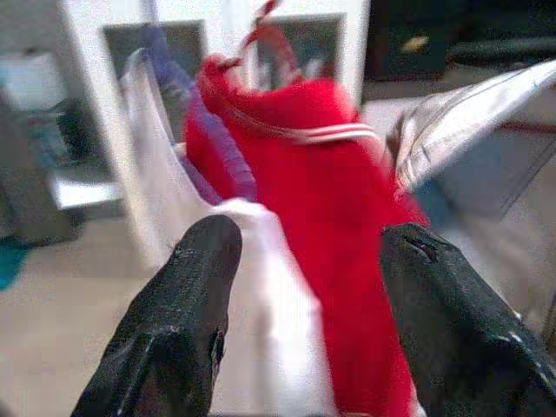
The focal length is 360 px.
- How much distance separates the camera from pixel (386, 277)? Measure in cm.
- roughly 9.8 centimetres
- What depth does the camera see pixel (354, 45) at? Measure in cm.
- roughly 87.6 centimetres
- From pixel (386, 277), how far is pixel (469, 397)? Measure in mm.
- roughly 38 millimetres
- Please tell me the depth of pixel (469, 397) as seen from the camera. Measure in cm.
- roughly 6.3 centimetres
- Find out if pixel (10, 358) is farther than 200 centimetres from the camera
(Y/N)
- N
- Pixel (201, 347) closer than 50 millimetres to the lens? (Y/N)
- N
